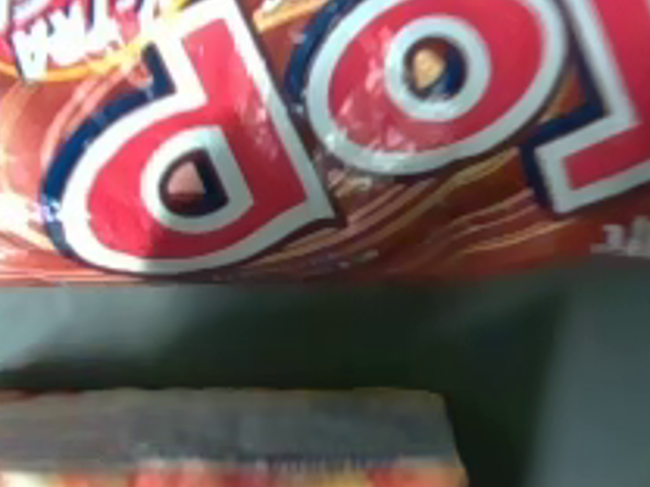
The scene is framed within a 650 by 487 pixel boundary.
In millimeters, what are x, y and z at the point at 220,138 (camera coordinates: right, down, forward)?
(-13, -13, 127)

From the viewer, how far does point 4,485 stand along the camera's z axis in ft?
0.407

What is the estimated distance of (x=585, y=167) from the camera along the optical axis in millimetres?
128

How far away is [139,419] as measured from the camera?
13.9cm

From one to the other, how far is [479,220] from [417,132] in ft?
0.046

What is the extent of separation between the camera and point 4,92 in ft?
0.415

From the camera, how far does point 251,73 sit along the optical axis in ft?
0.417

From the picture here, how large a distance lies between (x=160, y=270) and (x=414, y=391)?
0.144ft

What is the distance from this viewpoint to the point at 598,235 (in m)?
0.131

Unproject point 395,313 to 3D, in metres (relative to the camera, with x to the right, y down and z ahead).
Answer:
(0.010, 0.011, 0.151)

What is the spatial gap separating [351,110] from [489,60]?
1.8 centimetres

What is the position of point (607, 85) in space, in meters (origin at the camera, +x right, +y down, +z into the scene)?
(0.035, -0.019, 0.127)

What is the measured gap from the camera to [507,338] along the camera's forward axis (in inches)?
6.01

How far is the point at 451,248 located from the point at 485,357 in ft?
0.089

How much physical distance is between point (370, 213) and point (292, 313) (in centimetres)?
2.7

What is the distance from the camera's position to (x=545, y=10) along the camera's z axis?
126mm

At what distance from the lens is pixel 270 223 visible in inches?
5.07
